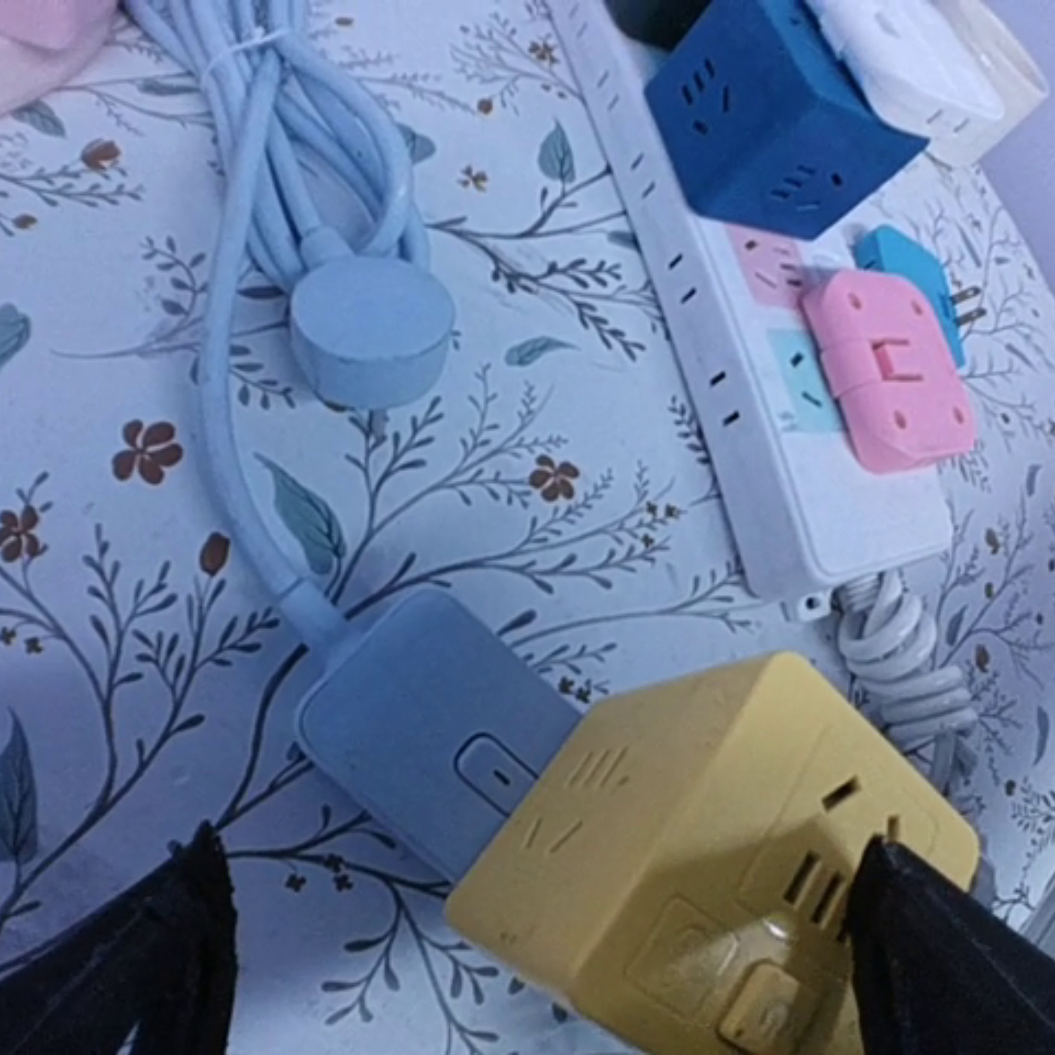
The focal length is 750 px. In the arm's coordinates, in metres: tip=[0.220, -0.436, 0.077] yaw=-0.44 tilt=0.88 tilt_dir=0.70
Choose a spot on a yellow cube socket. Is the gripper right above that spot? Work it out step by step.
Yellow cube socket: at (667, 878)
Going straight down, the gripper lands at: (543, 896)
Offset right in the image ≈ 0.009 m
Offset up in the image ≈ 0.004 m
Image right, in the arm's axes = (cos(yaw), sin(yaw)) = (cos(-0.44), sin(-0.44)) = (0.905, -0.426)
Image up, in the arm's axes = (-sin(yaw), cos(yaw)) = (0.426, 0.905)
Move = offset right × image right + offset up × image up = 0.009 × (0.905, -0.426) + 0.004 × (0.426, 0.905) = (0.010, 0.000) m
New position = tip + move = (0.220, -0.436) + (0.010, 0.000) = (0.230, -0.436) m
Length of the move = √(0.010² + 0.000²) = 0.010 m
Lined up (within 0.02 m)? 0.010 < 0.02, so yes
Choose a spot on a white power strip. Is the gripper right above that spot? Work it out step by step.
White power strip: at (818, 522)
Going straight down, the gripper lands at: (543, 896)
Offset right in the image ≈ 0.105 m
Offset up in the image ≈ 0.082 m
Image right, in the arm's axes = (cos(yaw), sin(yaw)) = (cos(-0.44), sin(-0.44)) = (0.905, -0.426)
Image up, in the arm's axes = (-sin(yaw), cos(yaw)) = (0.426, 0.905)
Move = offset right × image right + offset up × image up = 0.105 × (0.905, -0.426) + 0.082 × (0.426, 0.905) = (0.130, 0.029) m
New position = tip + move = (0.220, -0.436) + (0.130, 0.029) = (0.350, -0.407) m
Length of the move = √(0.130² + 0.029²) = 0.133 m
Lined up (within 0.02 m)? 0.133 ≥ 0.02, so no
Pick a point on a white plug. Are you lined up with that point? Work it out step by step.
White plug: at (922, 78)
Going straight down, the gripper lands at: (543, 896)
Offset right in the image ≈ 0.100 m
Offset up in the image ≈ 0.186 m
Image right, in the arm's axes = (cos(yaw), sin(yaw)) = (cos(-0.44), sin(-0.44)) = (0.905, -0.426)
Image up, in the arm's axes = (-sin(yaw), cos(yaw)) = (0.426, 0.905)
Move = offset right × image right + offset up × image up = 0.100 × (0.905, -0.426) + 0.186 × (0.426, 0.905) = (0.170, 0.126) m
New position = tip + move = (0.220, -0.436) + (0.170, 0.126) = (0.390, -0.310) m
Length of the move = √(0.170² + 0.126²) = 0.212 m
Lined up (within 0.02 m)? 0.212 ≥ 0.02, so no
